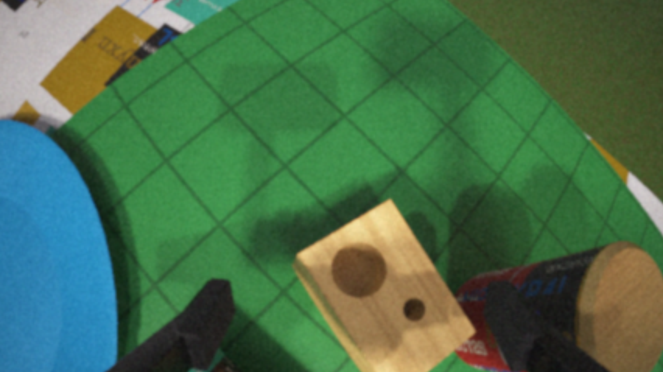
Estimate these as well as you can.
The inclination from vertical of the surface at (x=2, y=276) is 90 deg.
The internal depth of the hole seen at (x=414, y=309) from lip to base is 2 cm.
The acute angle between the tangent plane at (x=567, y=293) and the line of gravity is 0 deg.
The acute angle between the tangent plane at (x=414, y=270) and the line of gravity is 90 deg.
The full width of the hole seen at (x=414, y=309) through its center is 1 cm.
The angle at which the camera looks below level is 70 deg.
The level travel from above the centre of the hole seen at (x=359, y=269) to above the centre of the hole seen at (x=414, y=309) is 3 cm.
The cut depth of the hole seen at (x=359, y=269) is 2 cm.
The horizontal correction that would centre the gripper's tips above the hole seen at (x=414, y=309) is 3 cm.
